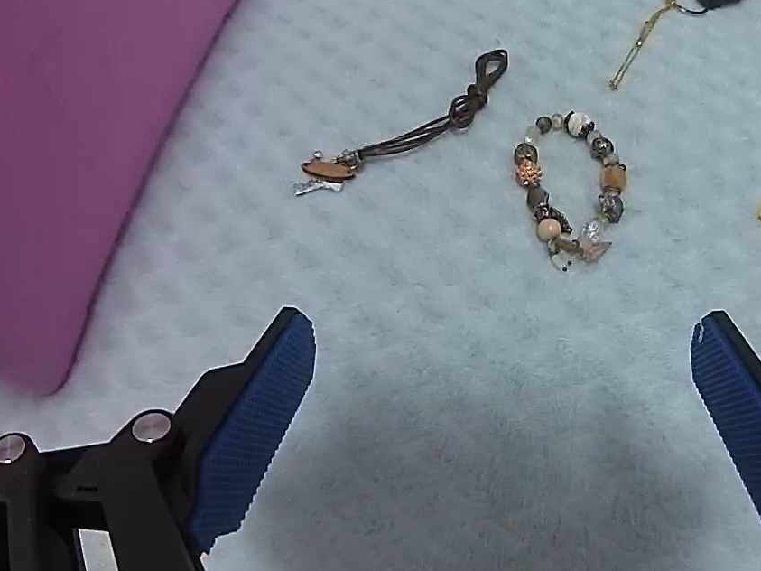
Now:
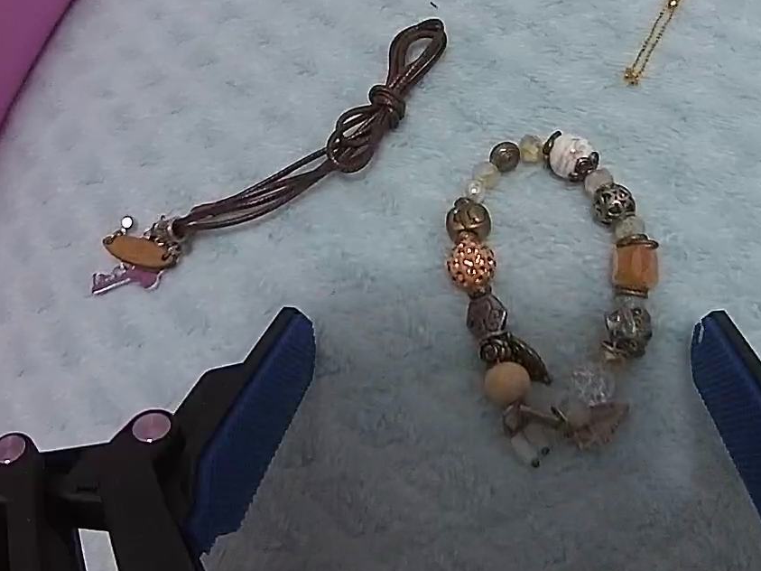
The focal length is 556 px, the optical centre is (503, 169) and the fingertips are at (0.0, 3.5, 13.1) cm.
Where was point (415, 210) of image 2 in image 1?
[496, 150]
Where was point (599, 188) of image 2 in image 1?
[595, 139]
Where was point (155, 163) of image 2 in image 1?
[331, 125]
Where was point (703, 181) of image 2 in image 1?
[652, 138]
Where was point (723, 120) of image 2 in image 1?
[665, 108]
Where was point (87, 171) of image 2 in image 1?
[277, 128]
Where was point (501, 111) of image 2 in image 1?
[541, 102]
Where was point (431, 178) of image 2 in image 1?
[503, 135]
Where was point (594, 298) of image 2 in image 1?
[592, 192]
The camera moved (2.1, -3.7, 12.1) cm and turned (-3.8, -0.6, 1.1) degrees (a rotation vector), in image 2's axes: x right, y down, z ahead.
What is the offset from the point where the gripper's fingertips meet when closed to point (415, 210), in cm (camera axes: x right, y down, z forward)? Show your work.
Match in image 1: (496, 150)
Lens distortion: small
With the camera's turn undone = (496, 150) rotated by (3.8, 0.6, -1.1) degrees = (501, 113)
Parallax in y = 113 - 210 = -97 px
Pixels from centre = 113 - 169 = -56 px
Depth = (focal length * move down - pixels from centre * move ahead) / parallax = (556 * (-3.7) - (-56) * 12.1) / (-97) = (-2057.2 - (-677.6)) / (-97) = -1379.6 / (-97) = 14.2 cm
Right of the camera = (x - centre x) * depth / focal length = (415 - 503) * 14.2 / 556 = -2.2 cm
Down from the camera = (y - centre y) * depth / focal length = (210 - 169) * 14.2 / 556 = 1.0 cm
From the fingertips = (right, down, depth) - fingertips = (-2.2, 1.0, 14.2) - (0.0, 3.5, 13.1) = (-2.2, -2.5, 1.1) cm
Between the fingers? no
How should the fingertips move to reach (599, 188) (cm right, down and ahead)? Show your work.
Match in image 1: (595, 139)
Lens distortion: small
With the camera's turn undone = (595, 139) rotated by (3.8, 0.6, -1.1) degrees = (601, 100)
Parallax in y = 100 - 188 = -88 px
Pixels from centre = 100 - 169 = -69 px
Depth = (focal length * move down - pixels from centre * move ahead) / parallax = (556 * (-3.7) - (-69) * 12.1) / (-88) = (-2057.2 - (-834.9)) / (-88) = -1222.3 / (-88) = 13.9 cm
Right of the camera = (x - centre x) * depth / focal length = (599 - 503) * 13.9 / 556 = 2.4 cm
Down from the camera = (y - centre y) * depth / focal length = (188 - 169) * 13.9 / 556 = 0.5 cm
From the fingertips = (right, down, depth) - fingertips = (2.4, 0.5, 13.9) - (0.0, 3.5, 13.1) = (2.4, -3.0, 0.8) cm
Between the fingers? no
